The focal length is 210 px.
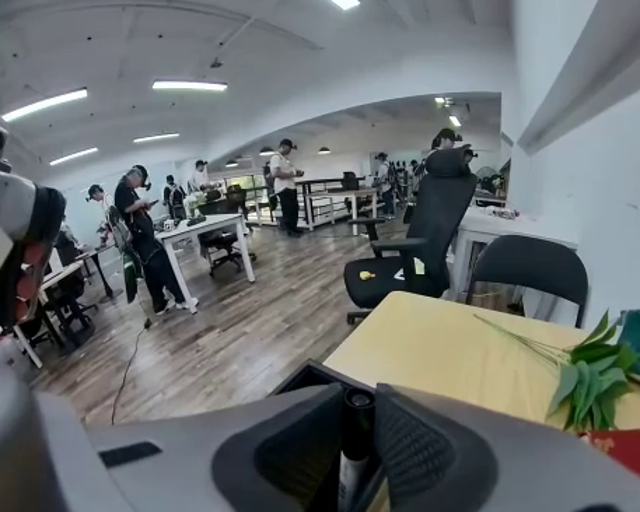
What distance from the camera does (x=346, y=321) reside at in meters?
1.61

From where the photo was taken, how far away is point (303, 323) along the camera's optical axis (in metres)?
1.66

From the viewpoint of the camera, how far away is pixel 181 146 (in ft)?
17.68

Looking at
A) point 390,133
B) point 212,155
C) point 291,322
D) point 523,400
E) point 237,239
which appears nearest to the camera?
point 523,400

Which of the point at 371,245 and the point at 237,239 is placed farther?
the point at 237,239

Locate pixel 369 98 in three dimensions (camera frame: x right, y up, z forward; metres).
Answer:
(0.651, 2.434, 2.854)

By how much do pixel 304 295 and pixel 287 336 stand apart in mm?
596

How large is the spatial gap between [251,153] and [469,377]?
687.5cm

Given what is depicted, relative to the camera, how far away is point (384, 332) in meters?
0.35

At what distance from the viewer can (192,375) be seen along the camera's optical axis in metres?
1.23

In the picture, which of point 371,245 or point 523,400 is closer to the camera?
point 523,400

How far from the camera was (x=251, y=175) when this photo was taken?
20.126 ft

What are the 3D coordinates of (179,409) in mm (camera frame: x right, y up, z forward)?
(-869, -856, 979)

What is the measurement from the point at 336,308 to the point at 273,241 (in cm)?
268.3

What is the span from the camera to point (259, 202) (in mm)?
5790

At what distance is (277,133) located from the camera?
4629mm

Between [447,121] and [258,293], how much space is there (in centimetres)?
505.8
